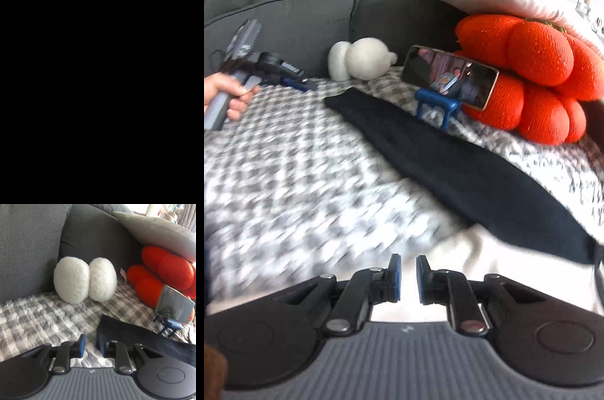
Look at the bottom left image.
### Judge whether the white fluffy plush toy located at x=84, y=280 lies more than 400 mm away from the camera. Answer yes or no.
No

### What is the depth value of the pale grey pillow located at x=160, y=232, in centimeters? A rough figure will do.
29 cm

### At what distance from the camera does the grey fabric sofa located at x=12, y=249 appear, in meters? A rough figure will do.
0.16 m

